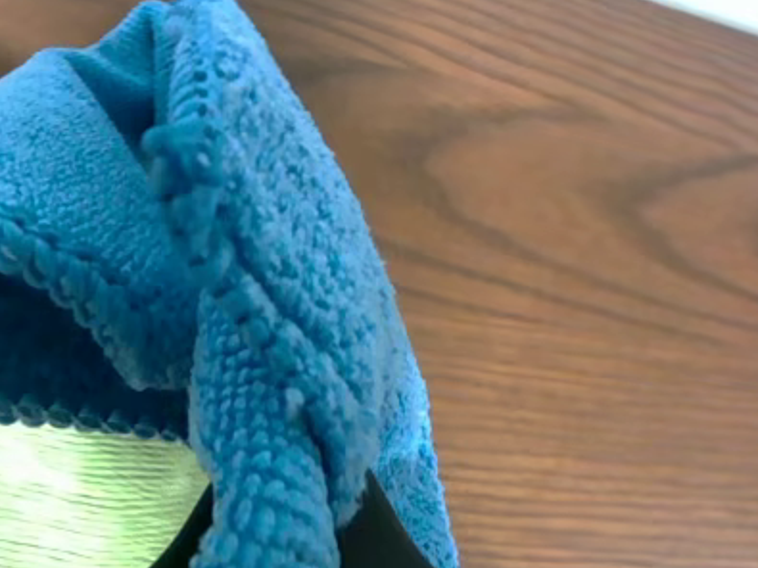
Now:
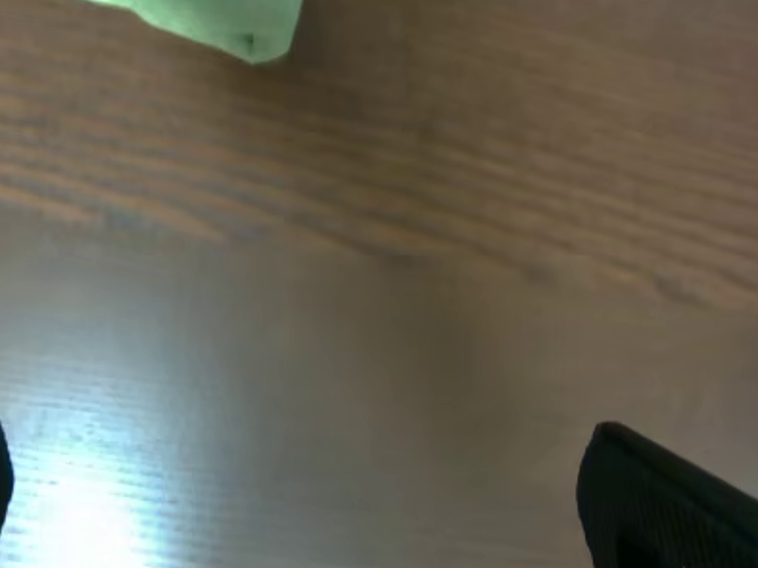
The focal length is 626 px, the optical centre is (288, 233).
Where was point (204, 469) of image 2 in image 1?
out of view
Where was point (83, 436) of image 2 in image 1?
out of view
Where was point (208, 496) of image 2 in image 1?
out of view
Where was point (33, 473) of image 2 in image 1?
out of view
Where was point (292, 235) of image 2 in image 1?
out of view
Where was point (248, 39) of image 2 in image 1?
out of view
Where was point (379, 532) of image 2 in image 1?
out of view
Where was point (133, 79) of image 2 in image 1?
out of view
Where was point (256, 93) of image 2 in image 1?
out of view
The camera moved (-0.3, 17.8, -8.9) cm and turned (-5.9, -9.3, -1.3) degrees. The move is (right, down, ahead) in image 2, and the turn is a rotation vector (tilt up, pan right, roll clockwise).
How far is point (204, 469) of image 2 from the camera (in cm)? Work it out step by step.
In image 1: out of view, so can't triangulate
Depth ≈ 31.0 cm
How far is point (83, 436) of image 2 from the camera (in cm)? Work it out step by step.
In image 1: out of view, so can't triangulate
Depth ≈ 30.1 cm
